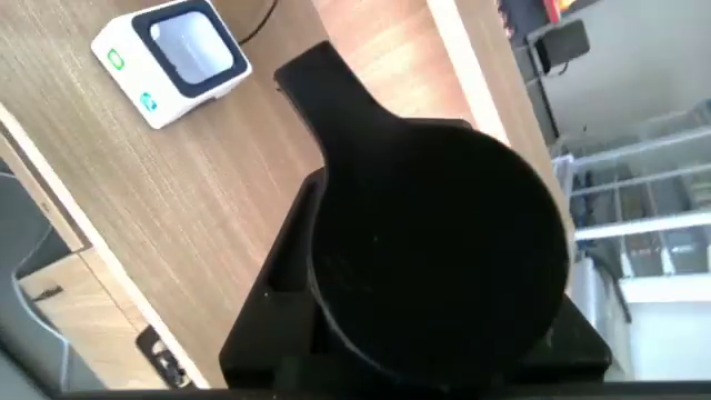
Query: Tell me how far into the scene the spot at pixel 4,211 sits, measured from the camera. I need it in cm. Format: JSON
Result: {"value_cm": 80.5}
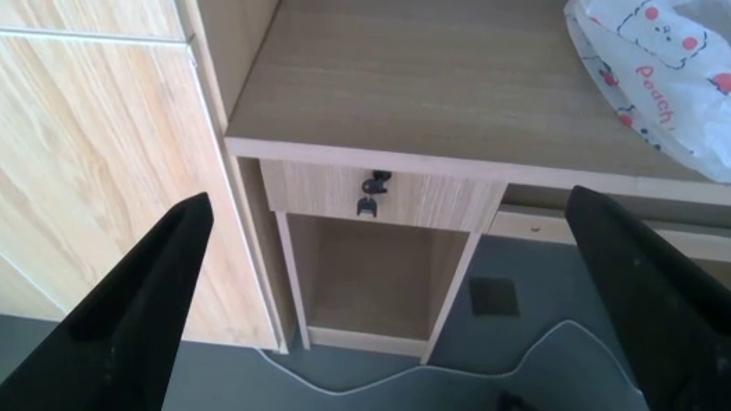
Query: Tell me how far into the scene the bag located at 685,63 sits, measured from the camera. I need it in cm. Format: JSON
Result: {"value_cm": 43.7}
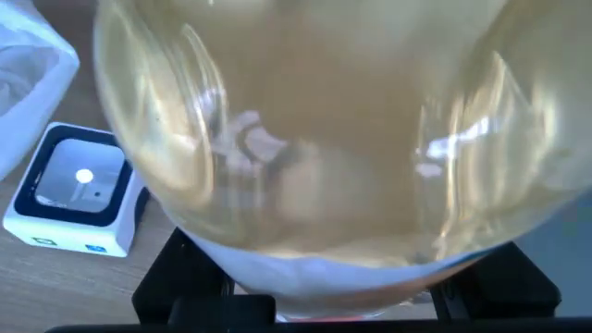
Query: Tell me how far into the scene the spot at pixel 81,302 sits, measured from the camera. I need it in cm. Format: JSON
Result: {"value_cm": 28.5}
